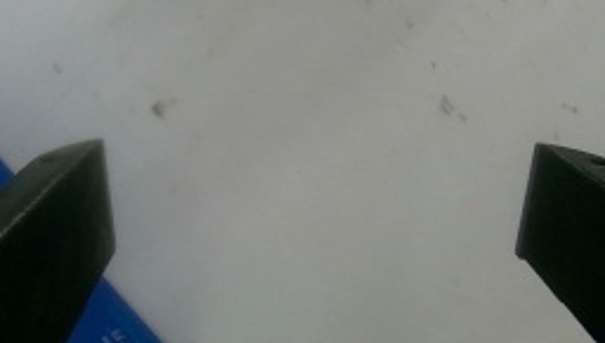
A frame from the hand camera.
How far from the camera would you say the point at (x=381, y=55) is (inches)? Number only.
9.8
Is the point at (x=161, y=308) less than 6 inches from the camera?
no
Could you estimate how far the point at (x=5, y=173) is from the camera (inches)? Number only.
10.1
